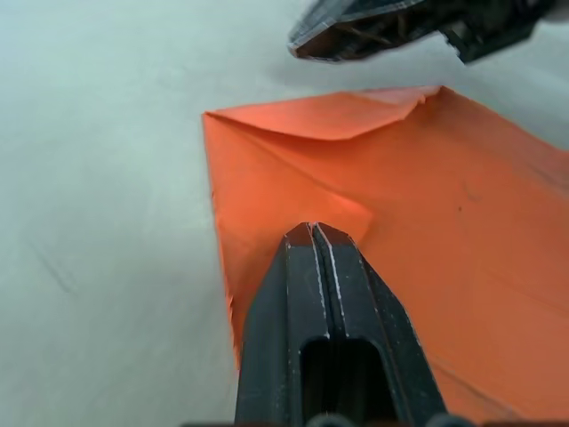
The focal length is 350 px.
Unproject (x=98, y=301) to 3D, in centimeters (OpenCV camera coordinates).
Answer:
(-4.7, 2.2, 8.8)

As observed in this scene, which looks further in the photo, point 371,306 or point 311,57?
point 311,57

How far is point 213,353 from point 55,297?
1.68 inches

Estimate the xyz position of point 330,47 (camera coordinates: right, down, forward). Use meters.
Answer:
(0.016, -0.057, 0.120)

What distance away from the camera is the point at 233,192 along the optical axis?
10.5 cm

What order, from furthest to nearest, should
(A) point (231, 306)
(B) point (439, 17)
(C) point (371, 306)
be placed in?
(B) point (439, 17)
(A) point (231, 306)
(C) point (371, 306)

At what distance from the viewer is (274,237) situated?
9.7 cm

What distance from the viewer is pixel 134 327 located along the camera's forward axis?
0.09 m

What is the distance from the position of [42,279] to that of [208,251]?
0.04 metres

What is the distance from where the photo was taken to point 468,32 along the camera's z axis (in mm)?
127

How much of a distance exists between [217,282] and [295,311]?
1.57 inches

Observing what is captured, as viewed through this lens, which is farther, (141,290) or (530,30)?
(530,30)

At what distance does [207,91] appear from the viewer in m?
0.14

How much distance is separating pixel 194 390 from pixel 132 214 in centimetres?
5.2

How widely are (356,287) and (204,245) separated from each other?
5.1 cm

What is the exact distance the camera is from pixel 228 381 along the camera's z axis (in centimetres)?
8.1

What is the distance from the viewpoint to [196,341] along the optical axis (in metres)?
0.09

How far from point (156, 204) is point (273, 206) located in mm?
36

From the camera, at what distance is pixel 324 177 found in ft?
0.38

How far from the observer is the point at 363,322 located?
6.0cm

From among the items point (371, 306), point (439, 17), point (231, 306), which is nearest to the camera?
point (371, 306)

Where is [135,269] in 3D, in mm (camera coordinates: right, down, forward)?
(-40, 15, 94)
